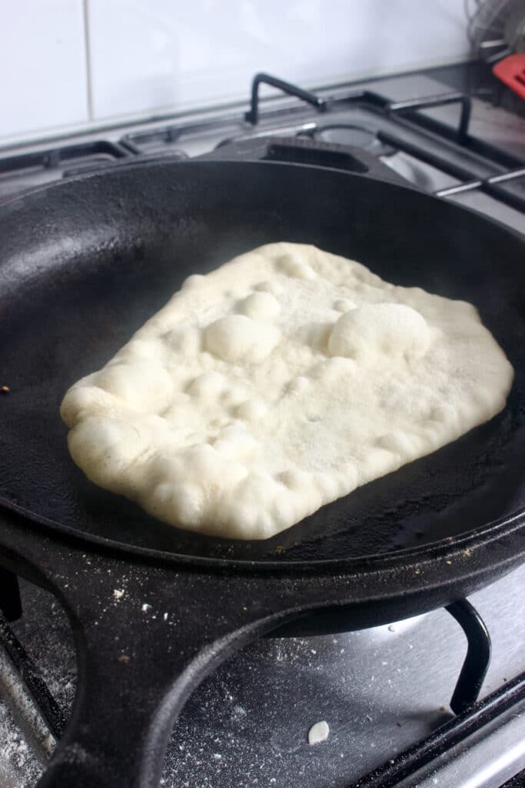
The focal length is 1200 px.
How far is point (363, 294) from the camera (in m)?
0.633
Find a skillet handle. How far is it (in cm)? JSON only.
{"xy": [306, 155], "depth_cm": 71.8}
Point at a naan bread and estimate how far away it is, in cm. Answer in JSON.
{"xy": [281, 392], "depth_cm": 56.6}
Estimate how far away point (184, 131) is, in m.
0.836
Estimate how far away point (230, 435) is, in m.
0.533
